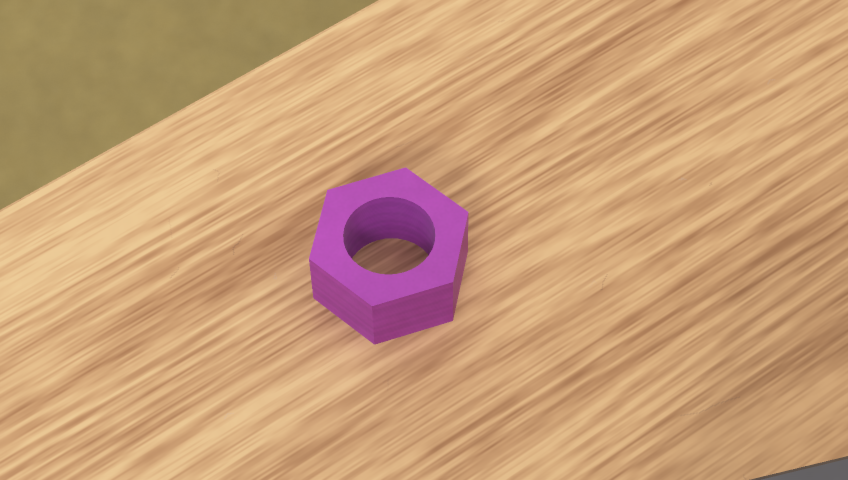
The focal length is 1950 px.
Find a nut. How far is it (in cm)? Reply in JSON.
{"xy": [387, 217], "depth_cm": 44.1}
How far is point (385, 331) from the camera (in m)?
0.429
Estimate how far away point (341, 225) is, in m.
0.430
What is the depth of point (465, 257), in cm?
44.2
